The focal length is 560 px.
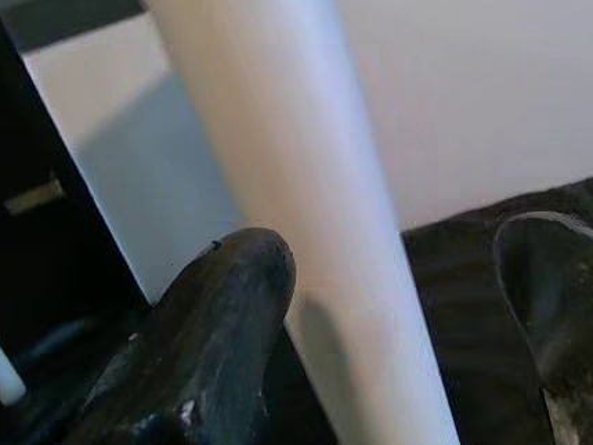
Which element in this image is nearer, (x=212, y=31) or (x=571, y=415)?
(x=571, y=415)

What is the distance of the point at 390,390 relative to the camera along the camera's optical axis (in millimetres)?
166

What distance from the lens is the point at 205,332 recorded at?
0.07 meters

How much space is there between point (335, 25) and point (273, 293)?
74 mm

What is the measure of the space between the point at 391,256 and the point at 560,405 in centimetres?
8.1

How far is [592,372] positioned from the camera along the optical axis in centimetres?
6.6

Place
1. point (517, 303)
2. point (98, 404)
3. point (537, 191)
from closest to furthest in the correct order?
point (98, 404), point (517, 303), point (537, 191)

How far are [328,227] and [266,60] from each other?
0.142 feet

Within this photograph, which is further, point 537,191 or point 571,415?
point 537,191

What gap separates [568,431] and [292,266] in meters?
0.06

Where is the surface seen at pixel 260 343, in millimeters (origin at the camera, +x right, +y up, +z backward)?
(-5, -17, -83)

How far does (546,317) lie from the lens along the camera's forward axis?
79 millimetres

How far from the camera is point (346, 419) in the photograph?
176mm

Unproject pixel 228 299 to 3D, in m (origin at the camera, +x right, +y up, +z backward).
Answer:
(-0.009, -0.010, -0.075)

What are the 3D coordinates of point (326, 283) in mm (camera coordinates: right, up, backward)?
(8, -16, -147)

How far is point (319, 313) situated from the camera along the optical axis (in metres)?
0.15

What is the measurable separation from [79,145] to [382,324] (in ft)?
2.25

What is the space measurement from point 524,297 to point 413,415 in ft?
0.32

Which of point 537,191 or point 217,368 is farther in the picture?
point 537,191

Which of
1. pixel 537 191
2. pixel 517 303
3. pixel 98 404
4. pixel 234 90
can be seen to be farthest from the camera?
pixel 537 191

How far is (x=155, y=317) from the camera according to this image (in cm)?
7.3

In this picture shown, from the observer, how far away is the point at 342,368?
16.2cm

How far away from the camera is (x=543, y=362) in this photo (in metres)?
0.08
